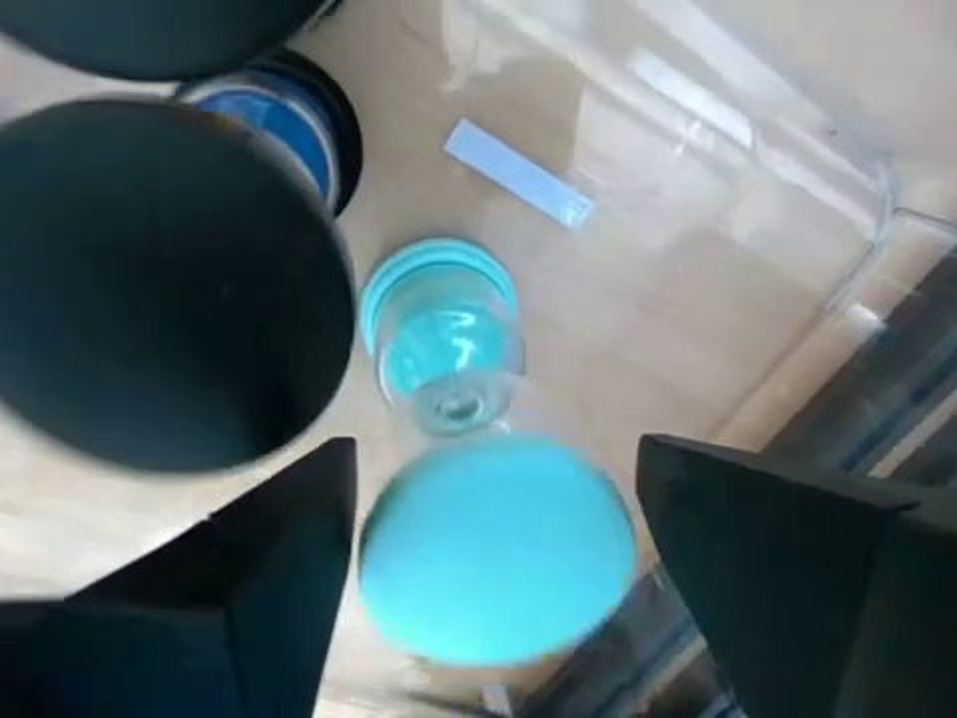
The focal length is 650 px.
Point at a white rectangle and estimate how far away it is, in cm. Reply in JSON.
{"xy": [519, 174], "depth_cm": 17.2}
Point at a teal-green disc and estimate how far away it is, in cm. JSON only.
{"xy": [495, 549], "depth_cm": 9.5}
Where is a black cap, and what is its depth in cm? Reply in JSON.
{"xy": [136, 280], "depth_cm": 7.0}
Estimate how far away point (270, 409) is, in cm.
7.8
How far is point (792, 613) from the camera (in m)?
0.068
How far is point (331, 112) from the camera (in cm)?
15.0
